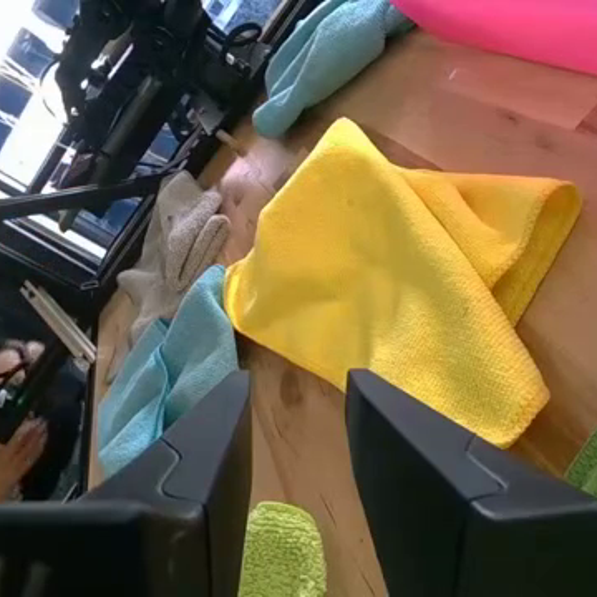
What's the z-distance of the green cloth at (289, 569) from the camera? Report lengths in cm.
24.4 cm

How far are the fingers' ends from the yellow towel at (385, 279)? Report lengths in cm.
18.7 cm

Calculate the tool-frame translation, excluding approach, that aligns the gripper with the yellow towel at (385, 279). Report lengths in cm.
right: 6.0 cm, down: 3.4 cm

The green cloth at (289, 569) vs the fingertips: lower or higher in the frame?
lower

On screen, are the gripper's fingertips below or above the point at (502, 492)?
above

